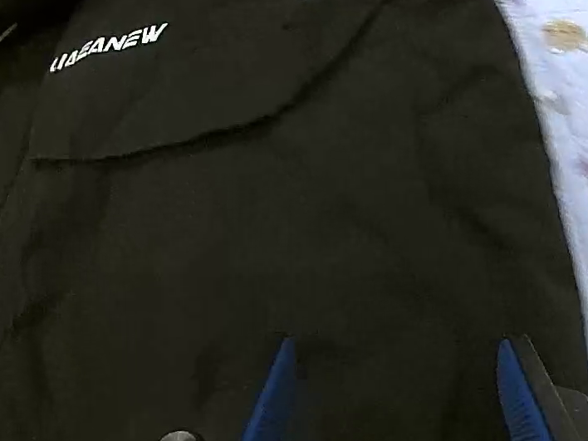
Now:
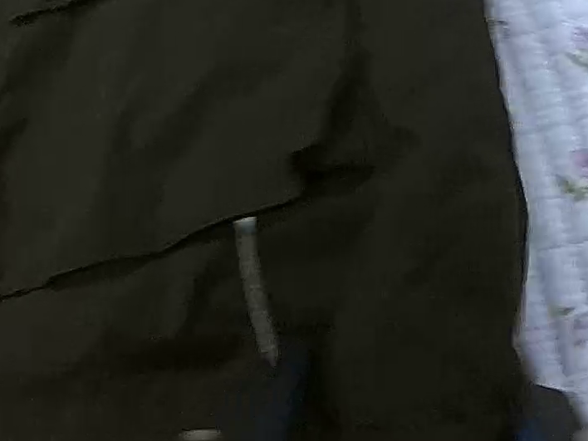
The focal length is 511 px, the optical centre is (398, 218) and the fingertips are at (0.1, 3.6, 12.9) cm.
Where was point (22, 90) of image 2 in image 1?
[50, 252]
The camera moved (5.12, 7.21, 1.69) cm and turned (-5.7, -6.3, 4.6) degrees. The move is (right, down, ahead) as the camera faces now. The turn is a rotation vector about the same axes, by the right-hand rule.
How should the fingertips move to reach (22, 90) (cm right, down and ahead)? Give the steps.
In image 1: (50, 252)
Lens distortion: too large to triangulate
Depth by eye: about 19.6 cm
Right of the camera: about -18.6 cm
Down from the camera: about -6.4 cm
Offset = (right, down, depth) - fingertips = (-18.6, -6.4, 19.6) - (0.1, 3.6, 12.9) = (-18.7, -10.0, 6.7) cm
Is that point where the fingertips would close? no
